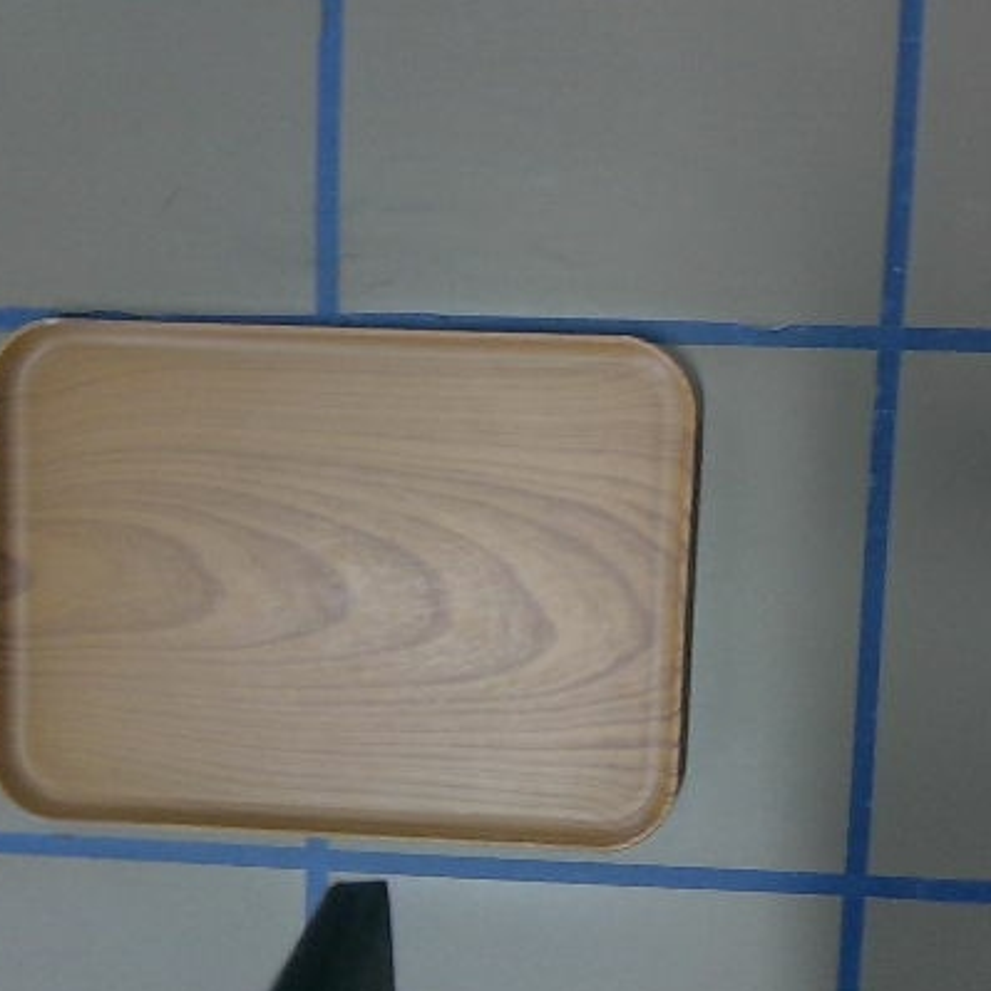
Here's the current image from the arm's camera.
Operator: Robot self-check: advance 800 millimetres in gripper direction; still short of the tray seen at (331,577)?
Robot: No.
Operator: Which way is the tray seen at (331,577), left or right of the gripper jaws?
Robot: left
